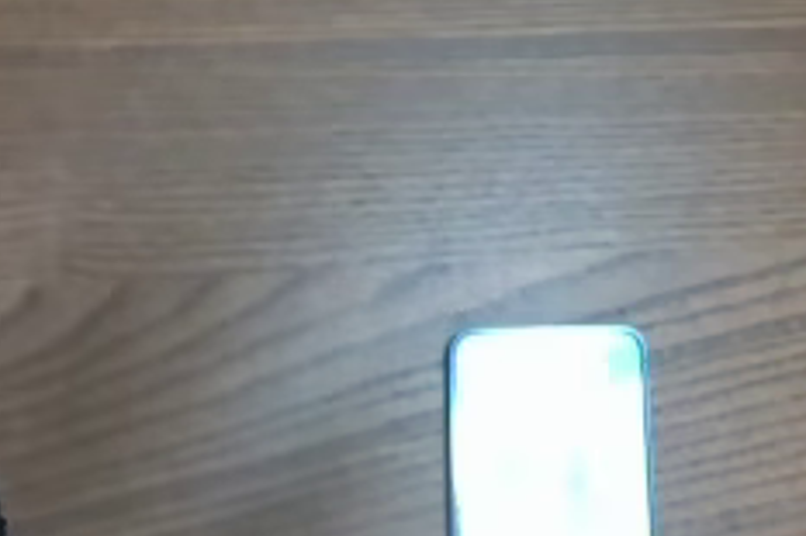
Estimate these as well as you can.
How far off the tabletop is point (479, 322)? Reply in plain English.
It's 0.000 metres up.
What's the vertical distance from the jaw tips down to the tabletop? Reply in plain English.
The drop is 0.335 metres.
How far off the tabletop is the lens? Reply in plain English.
It's 0.433 metres up.
